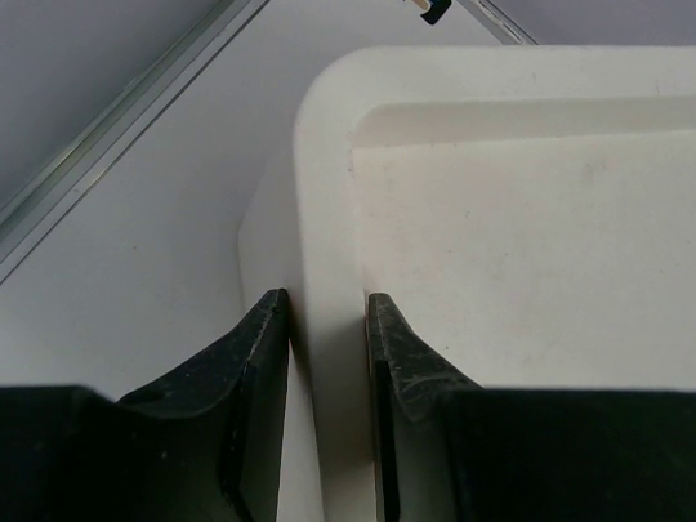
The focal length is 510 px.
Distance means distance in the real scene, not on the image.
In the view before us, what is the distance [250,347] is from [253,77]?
0.339 m

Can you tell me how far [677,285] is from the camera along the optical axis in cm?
17.8

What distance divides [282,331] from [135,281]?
27.6cm

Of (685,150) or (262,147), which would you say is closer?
(685,150)

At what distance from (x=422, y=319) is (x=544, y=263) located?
46mm

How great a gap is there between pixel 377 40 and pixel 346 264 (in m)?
0.357

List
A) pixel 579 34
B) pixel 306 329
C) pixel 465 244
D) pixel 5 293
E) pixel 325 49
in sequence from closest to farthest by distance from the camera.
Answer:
pixel 306 329 < pixel 465 244 < pixel 5 293 < pixel 325 49 < pixel 579 34

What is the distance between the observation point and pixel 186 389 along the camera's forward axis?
0.078 meters

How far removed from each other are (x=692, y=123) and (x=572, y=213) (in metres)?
0.054

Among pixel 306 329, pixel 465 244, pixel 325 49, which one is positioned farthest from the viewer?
pixel 325 49

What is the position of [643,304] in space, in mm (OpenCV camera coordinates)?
(103, 15, 175)

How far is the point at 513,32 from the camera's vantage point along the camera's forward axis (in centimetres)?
46.3

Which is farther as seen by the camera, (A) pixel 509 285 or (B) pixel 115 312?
(B) pixel 115 312

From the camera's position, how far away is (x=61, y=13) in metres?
0.282

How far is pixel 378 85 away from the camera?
12.2 centimetres

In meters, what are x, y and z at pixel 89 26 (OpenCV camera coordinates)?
(-0.162, -0.147, 0.311)

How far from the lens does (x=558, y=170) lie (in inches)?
6.61

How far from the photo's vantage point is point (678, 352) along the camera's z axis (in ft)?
0.585

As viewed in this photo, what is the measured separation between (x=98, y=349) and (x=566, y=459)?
14.76 inches

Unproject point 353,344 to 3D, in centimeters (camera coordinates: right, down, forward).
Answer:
(0.1, 2.0, 12.0)

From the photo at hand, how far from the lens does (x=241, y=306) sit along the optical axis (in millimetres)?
379

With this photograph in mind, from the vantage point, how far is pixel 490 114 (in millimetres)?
138

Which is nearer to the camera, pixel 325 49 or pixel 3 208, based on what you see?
pixel 3 208
